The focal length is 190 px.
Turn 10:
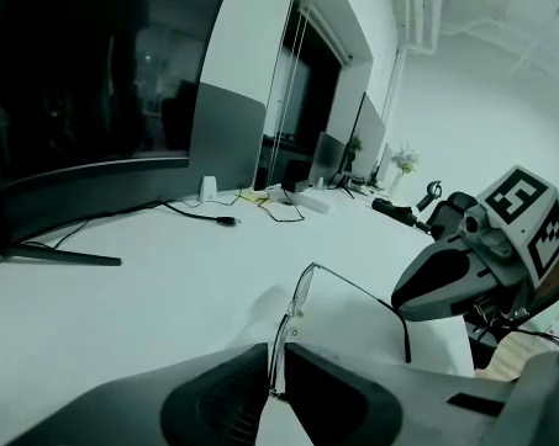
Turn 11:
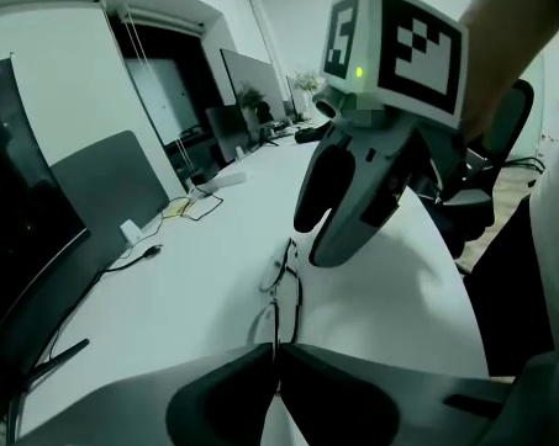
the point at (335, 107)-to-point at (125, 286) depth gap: 5 inches.
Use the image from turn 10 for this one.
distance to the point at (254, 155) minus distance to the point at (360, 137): -13 inches.
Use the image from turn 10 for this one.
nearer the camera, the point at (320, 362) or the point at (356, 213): The point at (320, 362).
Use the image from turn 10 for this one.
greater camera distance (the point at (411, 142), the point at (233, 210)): The point at (411, 142).
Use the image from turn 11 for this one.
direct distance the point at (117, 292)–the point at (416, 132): 17 inches.
